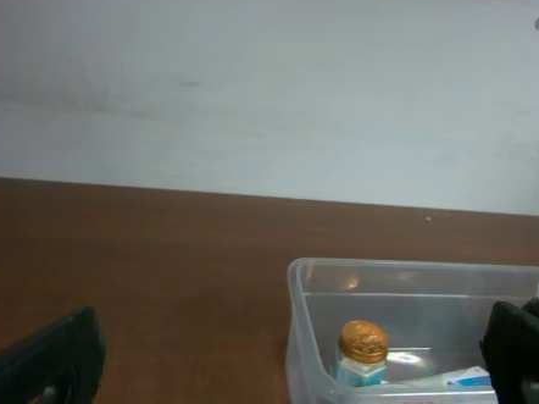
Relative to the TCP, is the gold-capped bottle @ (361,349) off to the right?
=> Yes.
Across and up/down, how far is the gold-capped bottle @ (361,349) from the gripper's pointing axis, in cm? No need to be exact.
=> 5 cm right and 18 cm down.
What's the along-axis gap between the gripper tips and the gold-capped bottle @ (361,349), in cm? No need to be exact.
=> 15 cm.
